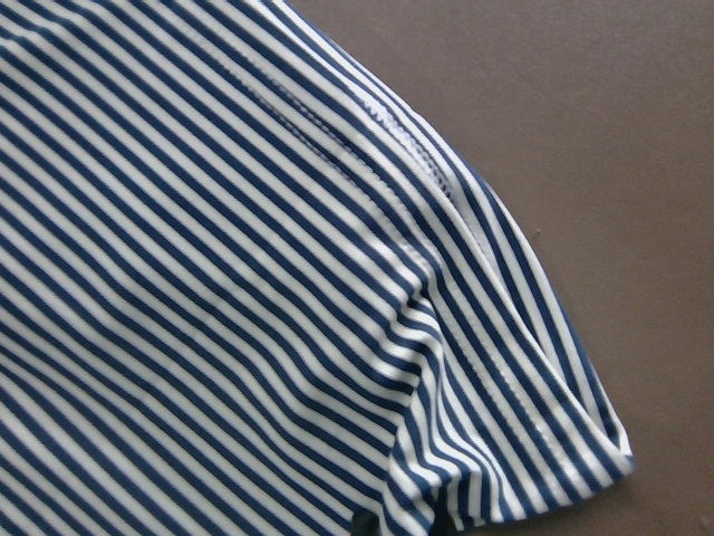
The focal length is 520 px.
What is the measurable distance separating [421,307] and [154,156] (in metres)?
0.095

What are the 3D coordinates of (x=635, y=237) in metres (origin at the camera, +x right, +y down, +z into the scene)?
(0.087, -0.009, 0.162)

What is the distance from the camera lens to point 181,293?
15.5cm

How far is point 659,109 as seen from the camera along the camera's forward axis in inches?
6.57

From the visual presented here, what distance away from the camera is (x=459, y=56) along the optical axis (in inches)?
6.65

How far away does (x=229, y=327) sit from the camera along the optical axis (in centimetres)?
15.6

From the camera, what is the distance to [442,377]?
153 mm

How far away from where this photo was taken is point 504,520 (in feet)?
0.487

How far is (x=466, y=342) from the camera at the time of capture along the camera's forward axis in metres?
0.156

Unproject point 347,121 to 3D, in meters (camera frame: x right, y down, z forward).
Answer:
(-0.003, -0.045, 0.160)

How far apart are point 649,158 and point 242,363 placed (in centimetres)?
14.4

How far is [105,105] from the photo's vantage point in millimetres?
164

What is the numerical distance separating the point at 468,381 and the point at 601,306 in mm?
48

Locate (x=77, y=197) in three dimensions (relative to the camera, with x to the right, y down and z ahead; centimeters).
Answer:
(-8.7, -2.1, 16.0)

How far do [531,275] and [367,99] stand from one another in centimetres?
7.5

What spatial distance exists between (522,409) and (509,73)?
0.349 ft

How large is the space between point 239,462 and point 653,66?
7.14 inches

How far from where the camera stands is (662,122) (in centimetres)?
16.6
